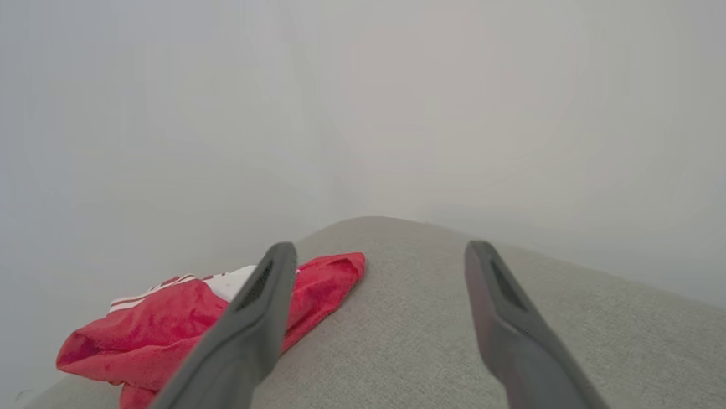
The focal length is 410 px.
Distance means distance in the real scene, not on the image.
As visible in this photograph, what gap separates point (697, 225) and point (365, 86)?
481mm

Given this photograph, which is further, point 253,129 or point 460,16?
point 253,129

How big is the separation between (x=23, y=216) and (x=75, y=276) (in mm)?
159

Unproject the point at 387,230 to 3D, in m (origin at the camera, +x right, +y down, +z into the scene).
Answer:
(0.031, 0.034, 0.536)

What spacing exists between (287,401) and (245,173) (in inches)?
27.76

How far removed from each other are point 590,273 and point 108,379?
1.368ft

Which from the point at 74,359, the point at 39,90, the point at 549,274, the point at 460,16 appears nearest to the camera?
the point at 74,359

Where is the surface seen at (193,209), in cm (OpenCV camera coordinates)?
(-38.3, 1.0, 94.3)

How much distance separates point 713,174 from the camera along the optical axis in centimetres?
37.6

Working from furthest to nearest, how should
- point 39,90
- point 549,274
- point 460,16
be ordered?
point 39,90, point 460,16, point 549,274

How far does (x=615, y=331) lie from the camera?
318mm

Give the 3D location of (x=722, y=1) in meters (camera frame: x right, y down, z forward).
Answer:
(0.295, -0.166, 0.315)

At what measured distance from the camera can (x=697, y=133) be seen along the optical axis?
0.371 meters

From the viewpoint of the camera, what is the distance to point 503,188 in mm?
561

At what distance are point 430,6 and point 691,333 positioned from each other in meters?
0.440

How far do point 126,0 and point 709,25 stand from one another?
0.872 meters

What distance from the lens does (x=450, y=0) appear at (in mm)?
492

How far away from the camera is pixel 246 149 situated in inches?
36.22

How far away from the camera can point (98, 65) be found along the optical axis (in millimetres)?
763

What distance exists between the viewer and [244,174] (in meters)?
0.957

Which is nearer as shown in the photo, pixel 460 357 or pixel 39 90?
pixel 460 357

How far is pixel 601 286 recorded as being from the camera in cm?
36.8

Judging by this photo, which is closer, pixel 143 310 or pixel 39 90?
pixel 143 310
